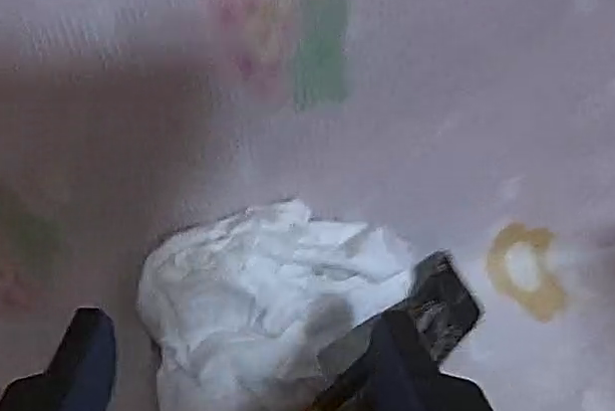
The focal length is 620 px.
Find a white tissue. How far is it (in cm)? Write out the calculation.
Location: (242, 301)
Endpoints: (166, 241), (313, 396)
Size in pixels = √((313 − 166)² + (396 − 241)²) = 214 px
Actual size ≈ 4.8 cm
Distance from the camera = focal length × actual size / size in pixels = 620 × 4.8 / 214 = 13.9 cm
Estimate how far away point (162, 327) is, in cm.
13.1
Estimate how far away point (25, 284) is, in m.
0.14
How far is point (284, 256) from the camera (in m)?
0.13
